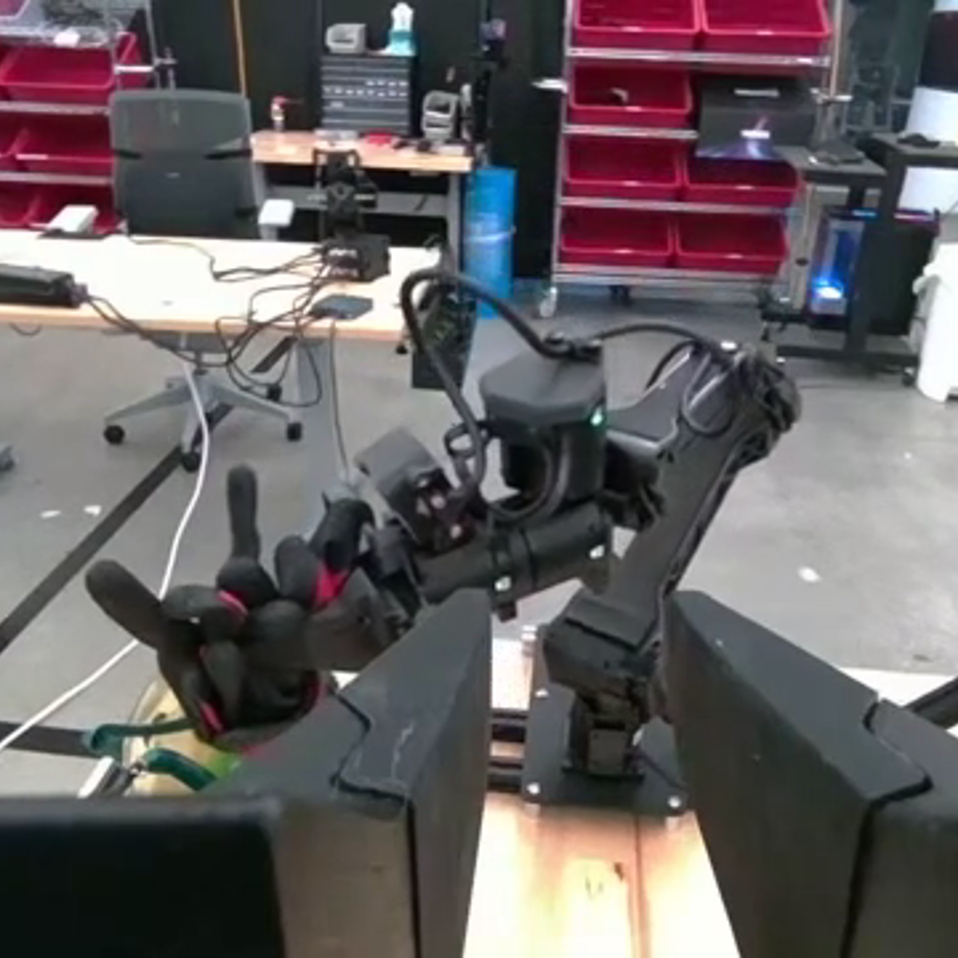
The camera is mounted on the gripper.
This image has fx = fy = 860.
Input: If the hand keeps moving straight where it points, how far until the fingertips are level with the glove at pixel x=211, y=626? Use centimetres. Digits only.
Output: 26.0
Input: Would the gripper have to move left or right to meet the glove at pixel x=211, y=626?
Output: left
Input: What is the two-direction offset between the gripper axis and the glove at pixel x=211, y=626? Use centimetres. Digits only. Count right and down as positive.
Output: -14.9, 14.4
